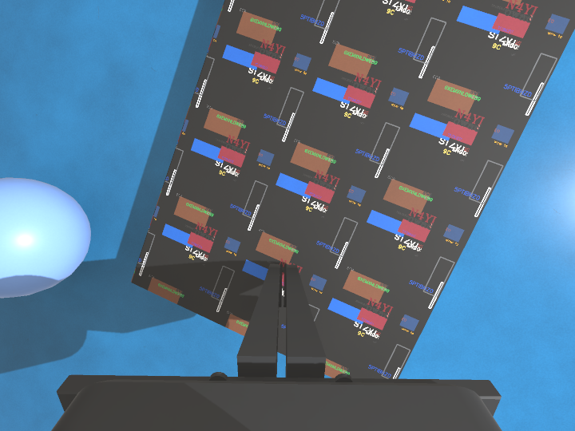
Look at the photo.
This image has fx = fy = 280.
Input: I'd like the distance from the camera to the book at [346, 160]. Tell me briefly.
Output: 145 mm.
Input: I'm trying to tell which is farther from the camera, pixel [513, 159] or pixel [36, 157]. Tell me briefly.
Output: Pixel [36, 157], it's more distant.
Input: Please determine how far apart the book at [346, 160] and the ball at [38, 236] are. Tell me briefly.
Output: It's about 160 mm.
Input: Checking: how far is the ball at [38, 236] from my camera right now? Tell me briefly.
Output: It's roughly 143 mm from the lens.
Input: What's the z-distance of pixel [515, 263] from the camera? Tell me briefly.
Output: The camera is 156 mm from pixel [515, 263].
